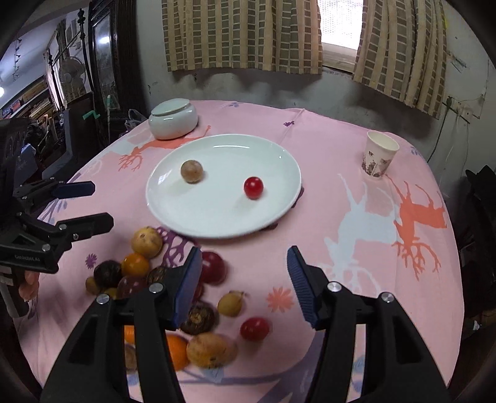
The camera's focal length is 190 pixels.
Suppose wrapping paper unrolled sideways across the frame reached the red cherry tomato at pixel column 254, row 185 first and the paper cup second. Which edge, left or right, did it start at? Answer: Left.
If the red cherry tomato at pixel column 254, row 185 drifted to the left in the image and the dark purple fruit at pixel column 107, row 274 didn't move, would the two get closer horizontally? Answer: Yes.
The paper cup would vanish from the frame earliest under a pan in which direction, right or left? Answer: Left.
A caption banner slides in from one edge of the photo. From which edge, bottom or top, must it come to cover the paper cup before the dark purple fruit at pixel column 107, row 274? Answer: Top.
